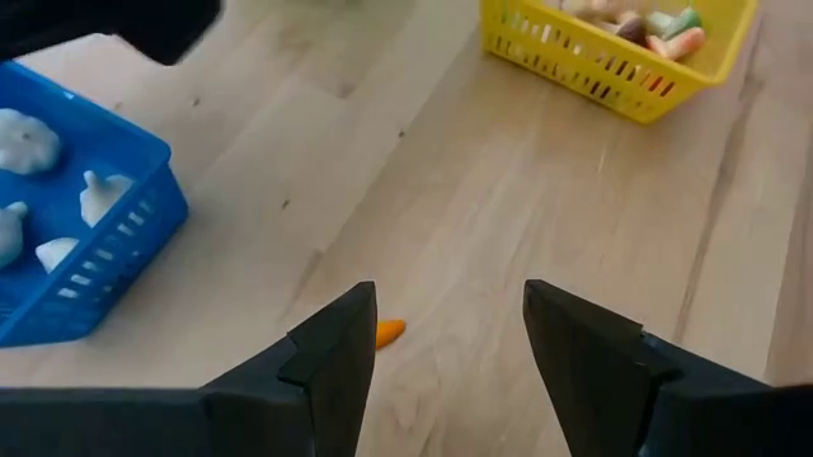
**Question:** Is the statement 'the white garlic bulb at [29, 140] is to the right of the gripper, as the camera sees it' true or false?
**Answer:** false

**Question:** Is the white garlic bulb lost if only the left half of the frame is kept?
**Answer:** no

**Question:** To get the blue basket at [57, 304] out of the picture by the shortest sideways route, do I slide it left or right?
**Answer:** left

